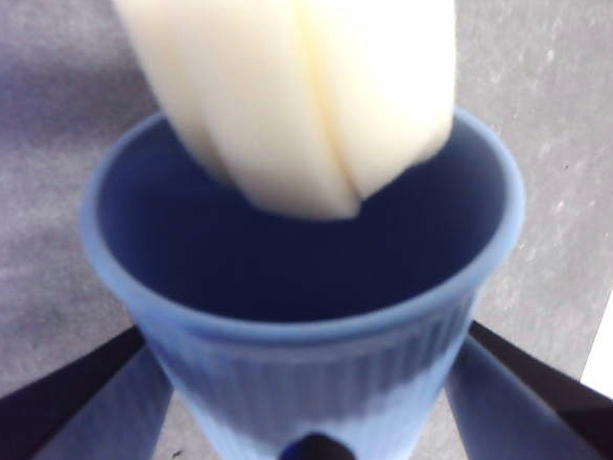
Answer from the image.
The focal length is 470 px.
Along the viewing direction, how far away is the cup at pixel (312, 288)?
15.3 centimeters

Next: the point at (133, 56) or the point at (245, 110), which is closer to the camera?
The point at (245, 110)

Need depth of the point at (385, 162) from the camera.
9.7 centimeters

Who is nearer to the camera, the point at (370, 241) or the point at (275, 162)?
The point at (275, 162)

